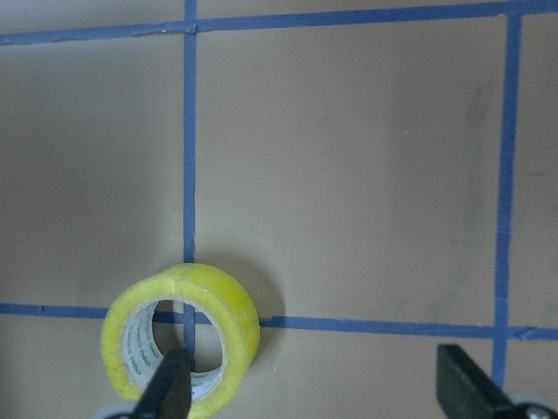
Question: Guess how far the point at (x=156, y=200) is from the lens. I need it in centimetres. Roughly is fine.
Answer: 34 centimetres

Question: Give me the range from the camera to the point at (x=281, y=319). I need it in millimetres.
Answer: 329 millimetres

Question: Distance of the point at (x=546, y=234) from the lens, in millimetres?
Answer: 293 millimetres

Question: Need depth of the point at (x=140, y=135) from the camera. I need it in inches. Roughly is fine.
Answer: 13 inches

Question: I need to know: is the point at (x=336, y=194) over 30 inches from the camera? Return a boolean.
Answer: false

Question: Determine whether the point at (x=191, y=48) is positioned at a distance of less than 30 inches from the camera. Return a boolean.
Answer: true

